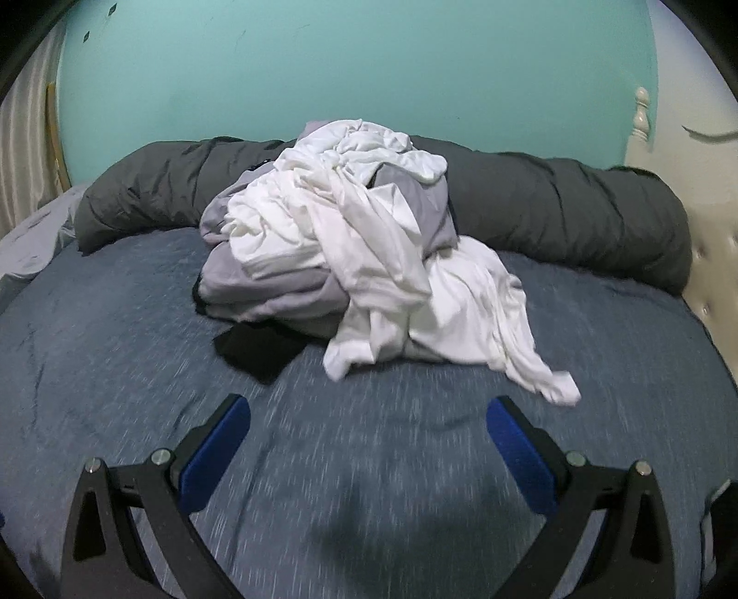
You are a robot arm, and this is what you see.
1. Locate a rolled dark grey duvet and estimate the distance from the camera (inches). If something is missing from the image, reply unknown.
567,207, 16.6 in
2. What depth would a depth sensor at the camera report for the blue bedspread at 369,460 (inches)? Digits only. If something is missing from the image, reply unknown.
8.9
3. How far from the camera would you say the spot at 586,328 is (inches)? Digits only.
13.7
